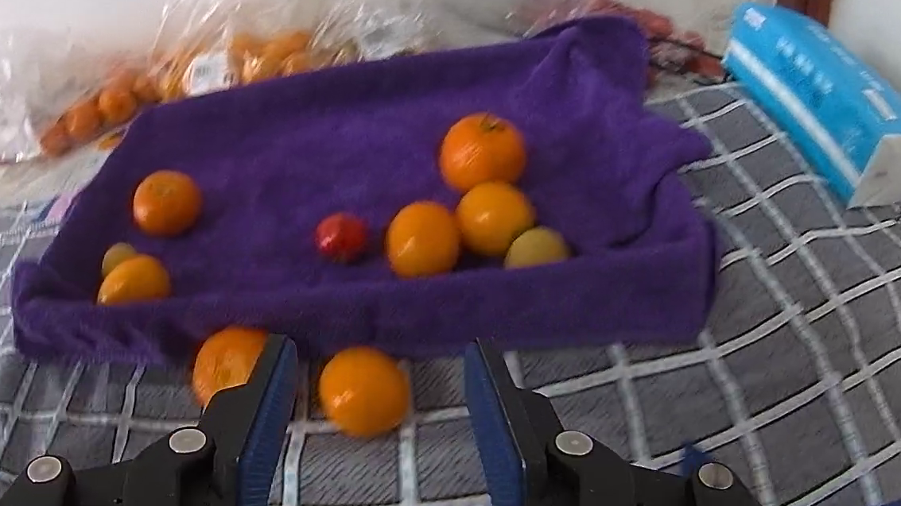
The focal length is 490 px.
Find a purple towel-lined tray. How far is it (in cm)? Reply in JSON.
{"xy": [332, 129], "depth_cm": 32.6}
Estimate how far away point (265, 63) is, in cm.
38.0
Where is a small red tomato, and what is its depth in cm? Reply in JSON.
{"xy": [342, 237], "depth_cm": 22.5}
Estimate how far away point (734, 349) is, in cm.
15.5
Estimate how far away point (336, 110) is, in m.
0.336
